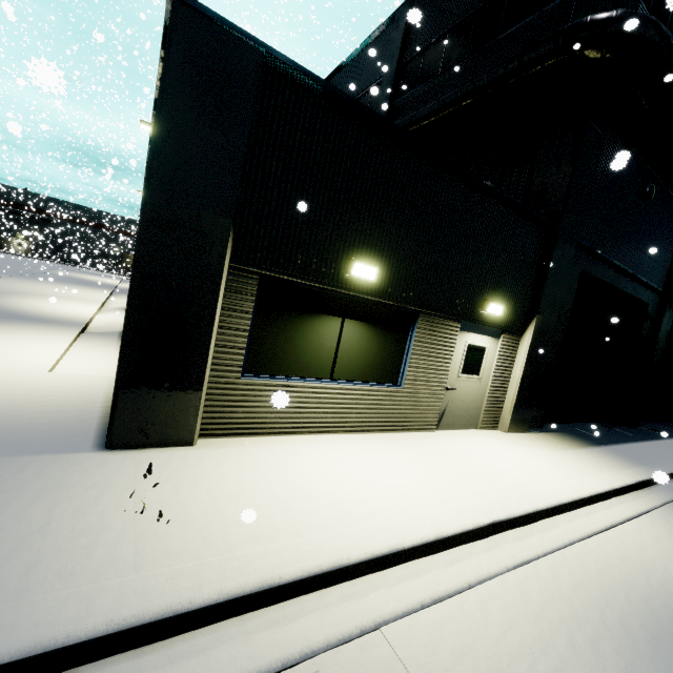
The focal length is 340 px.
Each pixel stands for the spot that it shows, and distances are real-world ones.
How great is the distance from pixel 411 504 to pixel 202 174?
4.57m

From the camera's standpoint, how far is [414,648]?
8.30 ft

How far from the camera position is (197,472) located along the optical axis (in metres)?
3.77

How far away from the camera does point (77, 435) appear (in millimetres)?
4004

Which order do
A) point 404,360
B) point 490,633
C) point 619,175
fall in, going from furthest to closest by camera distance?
1. point 619,175
2. point 404,360
3. point 490,633

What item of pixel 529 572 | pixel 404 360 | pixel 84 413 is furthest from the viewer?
pixel 404 360

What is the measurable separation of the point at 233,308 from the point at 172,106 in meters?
2.29

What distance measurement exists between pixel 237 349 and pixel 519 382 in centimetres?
671

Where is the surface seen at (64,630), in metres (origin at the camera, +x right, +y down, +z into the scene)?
(-1.53, 1.65, 1.89)

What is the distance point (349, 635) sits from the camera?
247 centimetres

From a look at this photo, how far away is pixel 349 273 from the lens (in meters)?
5.19

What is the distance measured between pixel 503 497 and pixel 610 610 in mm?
1444

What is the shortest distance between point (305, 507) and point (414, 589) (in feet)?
4.09

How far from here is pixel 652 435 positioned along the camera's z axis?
38.2 feet

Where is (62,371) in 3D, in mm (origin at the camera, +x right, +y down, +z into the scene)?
(-5272, 678, 6477)

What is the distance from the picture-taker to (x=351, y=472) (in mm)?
4492

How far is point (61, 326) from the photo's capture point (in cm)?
966

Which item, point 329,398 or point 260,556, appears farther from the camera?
point 329,398

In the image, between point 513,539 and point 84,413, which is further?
point 84,413

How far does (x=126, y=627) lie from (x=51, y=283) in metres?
25.3

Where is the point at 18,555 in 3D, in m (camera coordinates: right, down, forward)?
(-2.20, 1.51, 2.32)

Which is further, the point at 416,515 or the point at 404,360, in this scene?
the point at 404,360

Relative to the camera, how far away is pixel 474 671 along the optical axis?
245 cm
